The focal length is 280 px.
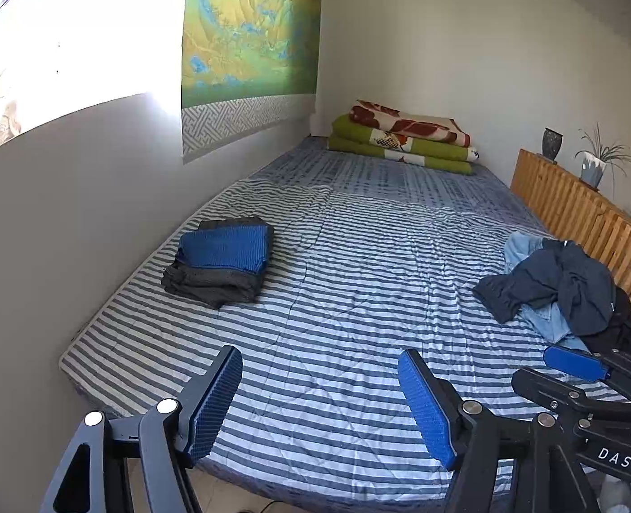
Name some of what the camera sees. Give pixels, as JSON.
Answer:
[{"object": "wooden rail", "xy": [588, 213]}]

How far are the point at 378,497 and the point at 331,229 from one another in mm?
656

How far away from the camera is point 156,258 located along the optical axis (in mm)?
652

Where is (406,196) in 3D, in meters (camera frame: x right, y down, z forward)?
(0.359, -0.244, 1.048)

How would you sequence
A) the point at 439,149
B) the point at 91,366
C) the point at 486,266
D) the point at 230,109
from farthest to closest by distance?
the point at 439,149, the point at 230,109, the point at 486,266, the point at 91,366

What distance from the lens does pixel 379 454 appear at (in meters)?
0.296

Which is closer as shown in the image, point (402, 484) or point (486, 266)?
point (402, 484)

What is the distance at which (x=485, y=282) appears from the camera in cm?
55.1

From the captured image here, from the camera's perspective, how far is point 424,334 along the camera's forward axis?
47.5 cm

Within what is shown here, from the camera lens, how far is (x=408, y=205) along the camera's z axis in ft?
3.130

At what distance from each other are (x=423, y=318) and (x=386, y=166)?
3.582ft

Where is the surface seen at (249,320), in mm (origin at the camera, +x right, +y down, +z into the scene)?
(-123, 118, 498)

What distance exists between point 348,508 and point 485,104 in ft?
7.382

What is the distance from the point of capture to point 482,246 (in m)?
0.731

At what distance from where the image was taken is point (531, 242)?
25.97 inches

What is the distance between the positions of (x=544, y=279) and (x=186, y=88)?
1000mm

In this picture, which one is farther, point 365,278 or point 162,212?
point 162,212

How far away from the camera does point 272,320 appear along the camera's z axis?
0.500 meters
